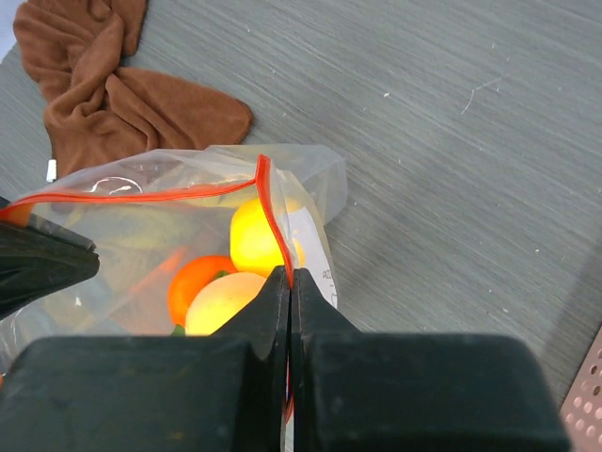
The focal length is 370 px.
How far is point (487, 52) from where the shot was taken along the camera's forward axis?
1.261 ft

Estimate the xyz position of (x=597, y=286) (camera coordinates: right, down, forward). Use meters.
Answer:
(0.274, 0.051, 0.331)

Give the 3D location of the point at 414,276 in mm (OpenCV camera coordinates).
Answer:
(116, 45, 361)

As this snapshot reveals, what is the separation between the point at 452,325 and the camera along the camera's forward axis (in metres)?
0.347

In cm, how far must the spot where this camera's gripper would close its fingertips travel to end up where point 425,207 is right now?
26.0

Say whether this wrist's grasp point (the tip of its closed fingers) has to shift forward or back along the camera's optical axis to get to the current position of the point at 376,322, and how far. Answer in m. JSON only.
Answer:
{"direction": "forward", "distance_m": 0.210}

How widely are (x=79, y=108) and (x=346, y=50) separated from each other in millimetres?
313

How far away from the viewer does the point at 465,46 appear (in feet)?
1.279

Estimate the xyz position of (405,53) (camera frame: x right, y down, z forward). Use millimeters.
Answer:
(120, -193, 400)

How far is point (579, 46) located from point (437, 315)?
306mm

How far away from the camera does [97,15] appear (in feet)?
1.514

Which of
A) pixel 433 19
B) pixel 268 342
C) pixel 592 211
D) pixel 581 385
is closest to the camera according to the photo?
pixel 268 342

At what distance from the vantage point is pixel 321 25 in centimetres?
42.4

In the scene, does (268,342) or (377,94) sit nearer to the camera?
(268,342)

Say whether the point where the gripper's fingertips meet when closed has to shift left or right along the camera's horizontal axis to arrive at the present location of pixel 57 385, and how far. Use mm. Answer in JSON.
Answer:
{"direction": "left", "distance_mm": 19}

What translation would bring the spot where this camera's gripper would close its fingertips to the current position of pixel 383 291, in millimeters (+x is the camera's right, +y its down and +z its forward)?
(88, 42, 214)

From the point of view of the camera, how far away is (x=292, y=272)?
13.4cm

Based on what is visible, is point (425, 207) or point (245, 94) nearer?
point (425, 207)

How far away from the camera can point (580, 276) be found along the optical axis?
13.19 inches

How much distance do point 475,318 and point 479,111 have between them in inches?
8.18

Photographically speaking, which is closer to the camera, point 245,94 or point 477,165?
point 477,165

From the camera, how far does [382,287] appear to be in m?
0.364

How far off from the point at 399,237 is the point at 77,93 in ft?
1.304

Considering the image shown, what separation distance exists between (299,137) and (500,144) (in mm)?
206

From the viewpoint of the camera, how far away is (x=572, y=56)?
0.368 meters

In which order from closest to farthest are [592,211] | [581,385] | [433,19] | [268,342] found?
[268,342] → [581,385] → [592,211] → [433,19]

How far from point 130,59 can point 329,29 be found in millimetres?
252
